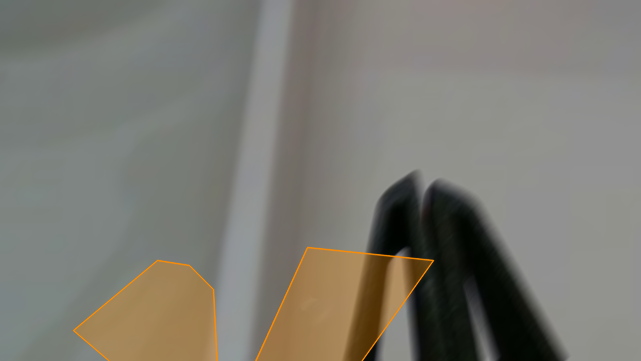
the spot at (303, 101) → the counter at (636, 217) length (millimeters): 171
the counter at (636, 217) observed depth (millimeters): 287
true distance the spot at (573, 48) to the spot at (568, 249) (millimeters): 129
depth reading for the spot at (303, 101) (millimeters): 323
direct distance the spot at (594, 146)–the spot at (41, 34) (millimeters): 354
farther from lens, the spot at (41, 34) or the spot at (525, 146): spot at (41, 34)
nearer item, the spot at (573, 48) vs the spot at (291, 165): spot at (291, 165)
